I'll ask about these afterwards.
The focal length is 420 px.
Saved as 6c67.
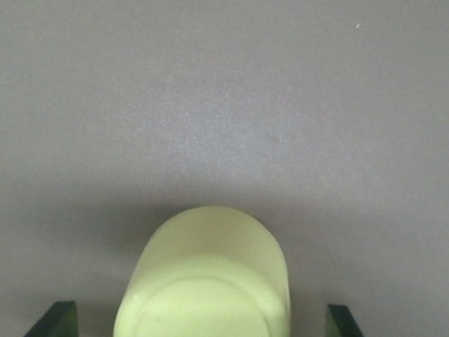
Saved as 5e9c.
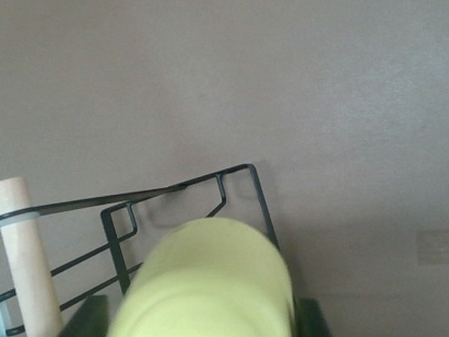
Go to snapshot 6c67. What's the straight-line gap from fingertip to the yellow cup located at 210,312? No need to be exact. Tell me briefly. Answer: Around 4 centimetres to the yellow cup located at 210,312.
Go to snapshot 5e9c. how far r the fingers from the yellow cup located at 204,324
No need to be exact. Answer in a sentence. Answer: I'd put it at 4 centimetres.
